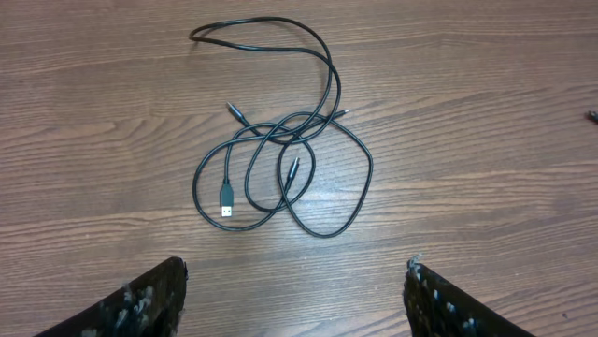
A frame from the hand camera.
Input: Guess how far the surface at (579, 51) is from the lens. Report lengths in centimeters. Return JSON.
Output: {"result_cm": 48.2}
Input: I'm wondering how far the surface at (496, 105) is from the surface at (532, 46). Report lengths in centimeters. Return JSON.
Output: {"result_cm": 12.5}
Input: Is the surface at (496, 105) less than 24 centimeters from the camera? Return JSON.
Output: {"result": false}
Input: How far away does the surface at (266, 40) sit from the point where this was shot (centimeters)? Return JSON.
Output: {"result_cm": 44.6}
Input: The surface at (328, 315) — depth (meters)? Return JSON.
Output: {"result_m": 0.380}
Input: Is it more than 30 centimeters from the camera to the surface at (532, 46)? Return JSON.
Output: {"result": true}
